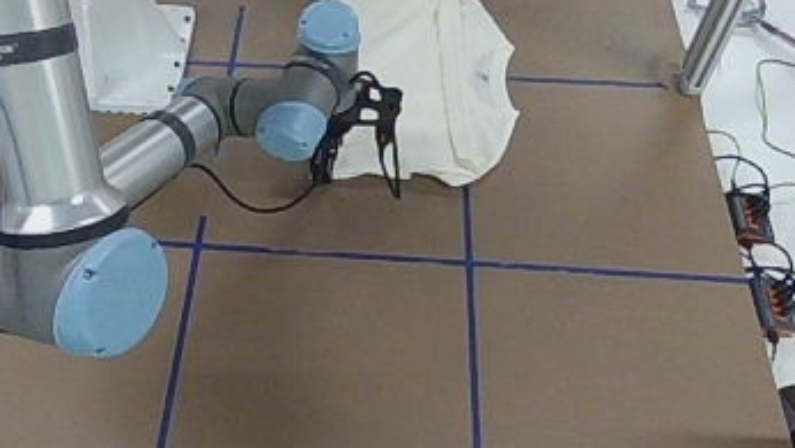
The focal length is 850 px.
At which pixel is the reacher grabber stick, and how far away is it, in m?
(757, 14), 1.693 m
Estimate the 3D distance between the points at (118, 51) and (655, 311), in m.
0.94
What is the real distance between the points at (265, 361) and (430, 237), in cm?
32.1
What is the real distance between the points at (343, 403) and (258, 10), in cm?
81.1
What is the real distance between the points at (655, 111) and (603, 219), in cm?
26.2
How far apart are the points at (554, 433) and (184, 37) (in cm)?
91.4
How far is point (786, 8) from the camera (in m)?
1.73
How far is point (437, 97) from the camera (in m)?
1.42
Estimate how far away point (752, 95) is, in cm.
158.1
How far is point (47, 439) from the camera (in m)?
1.07
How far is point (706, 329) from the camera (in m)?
1.17
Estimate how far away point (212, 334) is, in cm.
116.4
